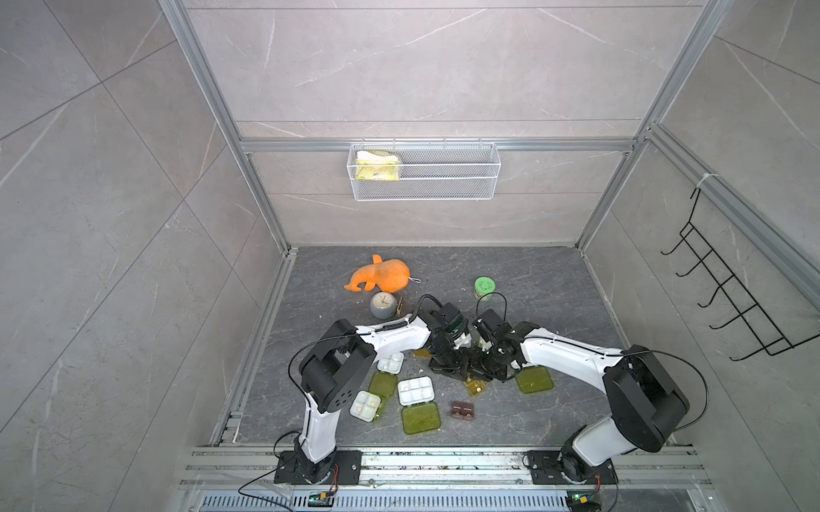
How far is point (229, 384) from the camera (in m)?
0.934
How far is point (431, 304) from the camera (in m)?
0.846
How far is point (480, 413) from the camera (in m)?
0.836
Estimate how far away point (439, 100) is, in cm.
85.1
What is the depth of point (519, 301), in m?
1.068
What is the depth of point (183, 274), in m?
0.740
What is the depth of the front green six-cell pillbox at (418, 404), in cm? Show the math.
True span ≈ 9.0 cm
Edge pixels: (402, 408), (435, 401)
Apparent span = √((435 − 402)² + (408 − 401)²) = 34 px
Focal length ≈ 310 px
Depth = focal length × true span / apparent span = 310 × 9.0 / 34 = 82.1 cm
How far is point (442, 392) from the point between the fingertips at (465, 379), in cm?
7.8
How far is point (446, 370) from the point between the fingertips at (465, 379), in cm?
8.8
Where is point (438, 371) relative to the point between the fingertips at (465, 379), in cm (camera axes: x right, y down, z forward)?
-7.7, -3.4, -4.1
